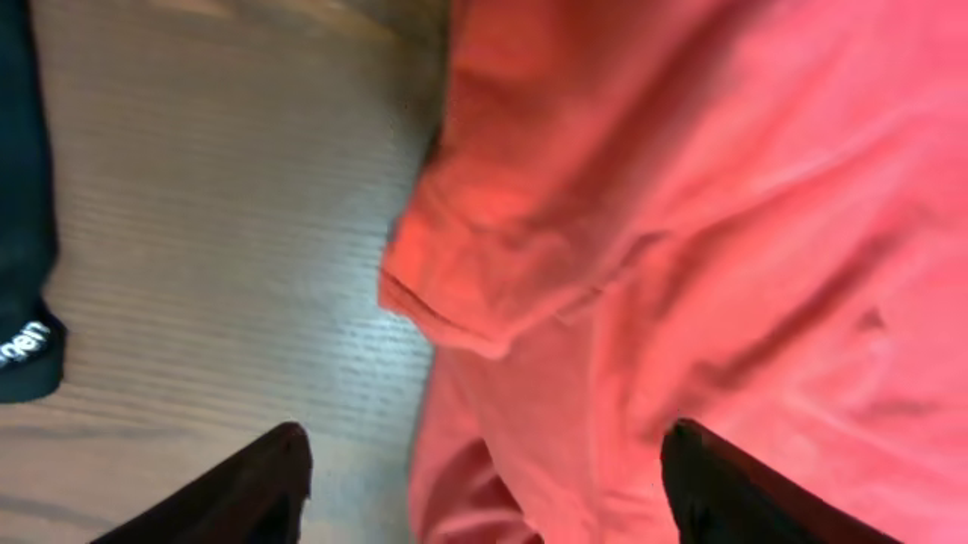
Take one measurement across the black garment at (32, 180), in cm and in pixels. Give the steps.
Real size ≈ 14.7 cm
Edge pixels: (32, 35), (32, 398)
Size in pixels = 398 - 35 = 363 px
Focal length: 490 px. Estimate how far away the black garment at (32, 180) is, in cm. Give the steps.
Depth = focal length * real size / size in pixels = 490 * 14.7 / 363 = 19.8 cm
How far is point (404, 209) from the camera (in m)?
0.200
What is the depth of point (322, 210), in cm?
20.0
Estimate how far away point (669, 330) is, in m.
0.223
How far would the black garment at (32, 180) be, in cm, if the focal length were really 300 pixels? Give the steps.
Depth = focal length * real size / size in pixels = 300 * 14.7 / 363 = 12.1 cm
